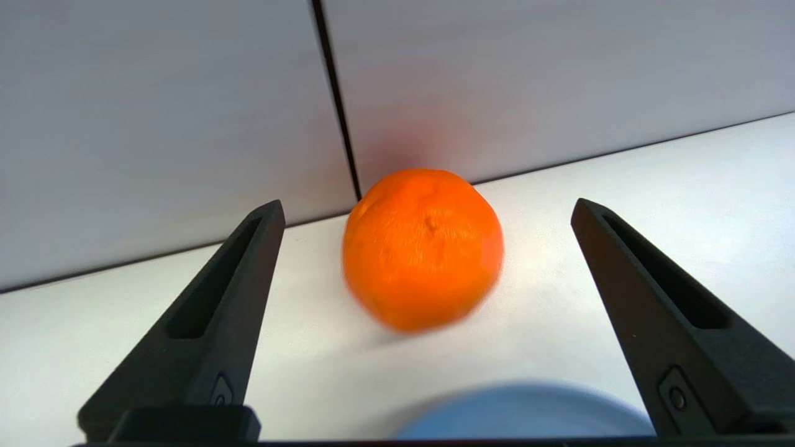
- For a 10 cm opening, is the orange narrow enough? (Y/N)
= Y
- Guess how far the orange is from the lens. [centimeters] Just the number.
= 16.6
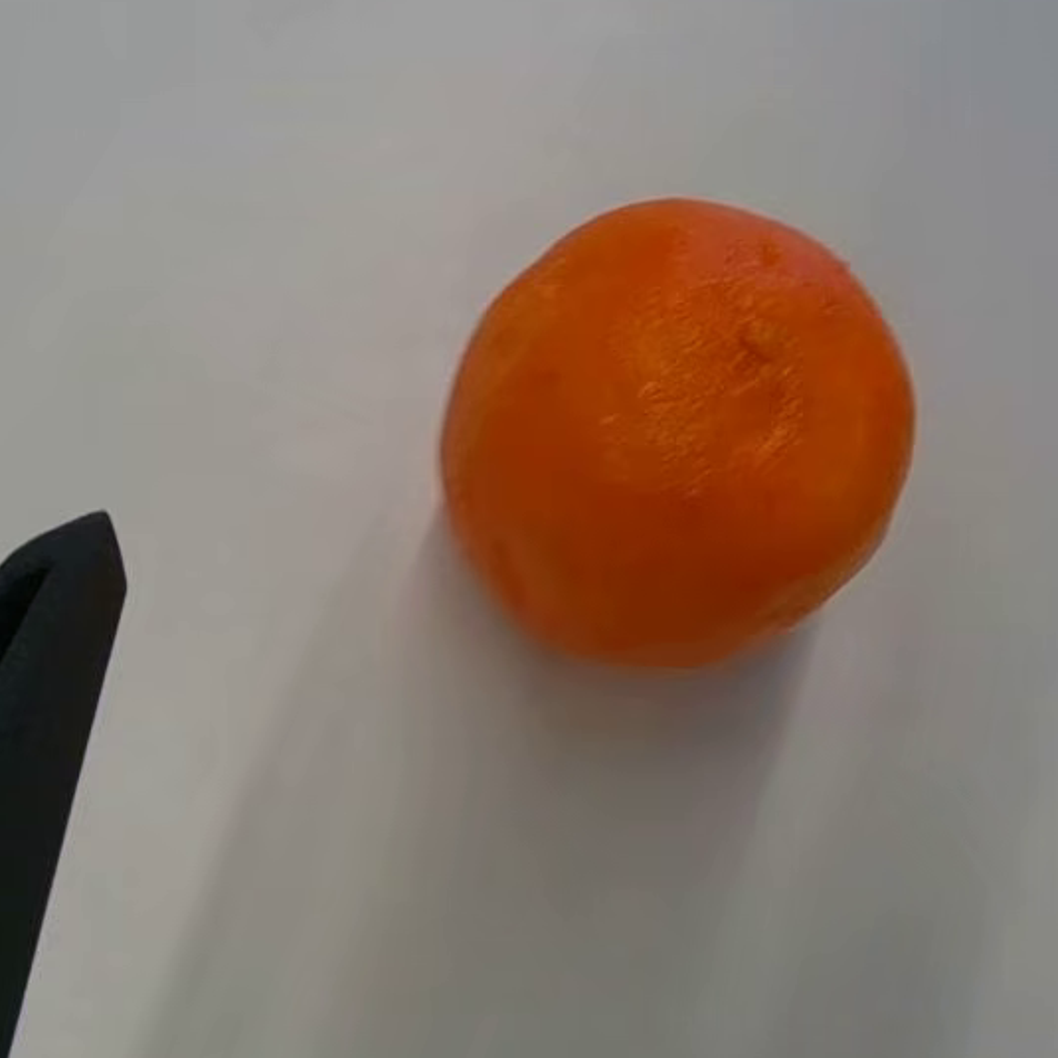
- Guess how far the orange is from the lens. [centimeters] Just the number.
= 17.9
